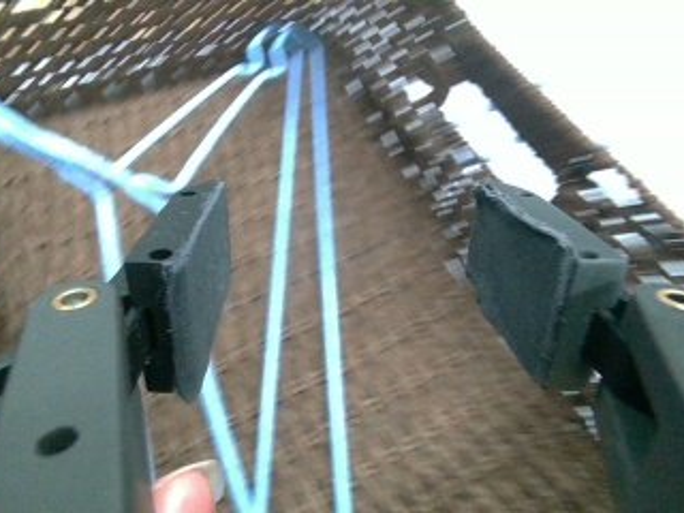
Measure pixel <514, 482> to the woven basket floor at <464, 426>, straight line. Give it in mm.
It's about 33 millimeters.
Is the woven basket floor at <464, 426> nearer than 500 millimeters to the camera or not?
yep
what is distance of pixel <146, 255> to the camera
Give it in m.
Pixel <146, 255> sits about 0.078 meters away.
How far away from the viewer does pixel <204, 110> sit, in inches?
Around 12.1 inches.
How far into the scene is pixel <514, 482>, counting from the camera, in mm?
225 millimeters or so.
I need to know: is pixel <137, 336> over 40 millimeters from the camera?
yep
